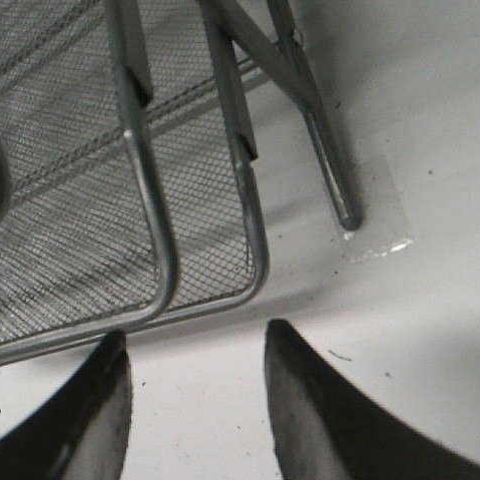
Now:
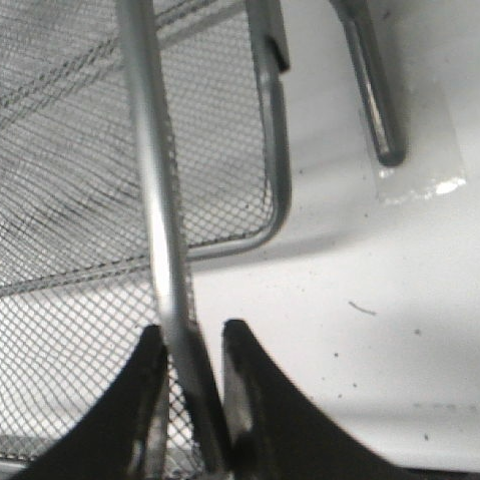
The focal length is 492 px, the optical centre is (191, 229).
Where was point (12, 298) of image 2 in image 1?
[27, 362]
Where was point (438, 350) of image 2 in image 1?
[406, 388]
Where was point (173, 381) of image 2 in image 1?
moved
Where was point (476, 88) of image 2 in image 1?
[414, 163]
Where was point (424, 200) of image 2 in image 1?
[382, 258]
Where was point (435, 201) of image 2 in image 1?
[390, 258]
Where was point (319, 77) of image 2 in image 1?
[287, 157]
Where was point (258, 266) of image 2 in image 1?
[247, 321]
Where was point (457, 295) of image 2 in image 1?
[417, 337]
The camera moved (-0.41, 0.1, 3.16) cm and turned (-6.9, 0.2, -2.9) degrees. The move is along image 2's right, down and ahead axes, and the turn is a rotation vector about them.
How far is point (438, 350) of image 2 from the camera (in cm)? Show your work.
Same point in image 1: (406, 388)
Lens distortion: small
Corrected for the turn = (406, 388) rotated by (6.9, -0.2, 2.9) degrees = (391, 335)
Shift in x = 391 - 438 = -47 px
Pixels from centre = 391 - 191 = 200 px
Depth = (focal length × move right - pixels from centre × move ahead) / shift = (492 × (-0.41) - 200 × 3.16) / (-47) = (-201.72 - 632) / (-47) = -833.72 / (-47) = 17.7 cm
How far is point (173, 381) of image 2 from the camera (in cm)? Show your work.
Same point in image 1: it moved, so can't triangulate
Depth ≈ 10.2 cm
